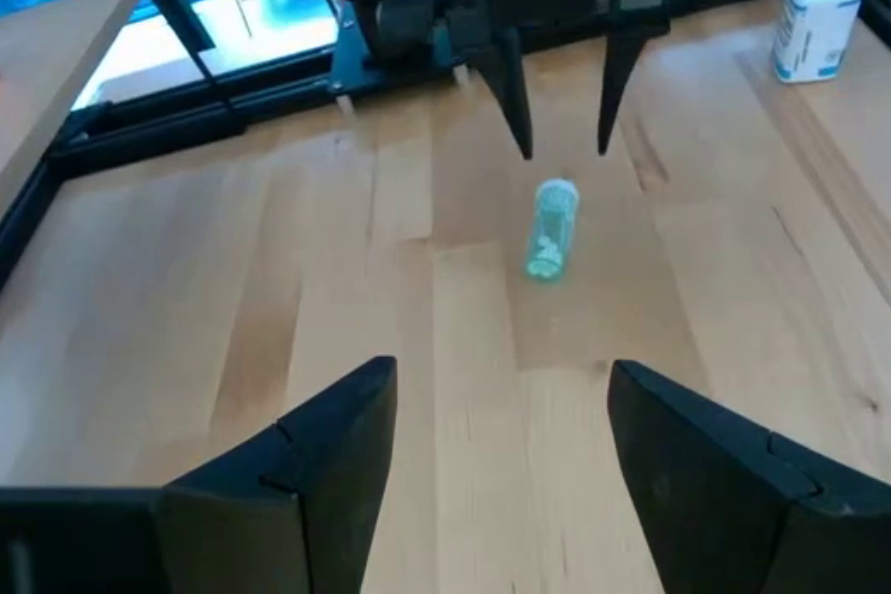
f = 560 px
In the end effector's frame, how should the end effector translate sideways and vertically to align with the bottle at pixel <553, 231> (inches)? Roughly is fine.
right 2 and down 1

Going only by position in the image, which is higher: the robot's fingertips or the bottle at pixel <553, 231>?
the bottle at pixel <553, 231>

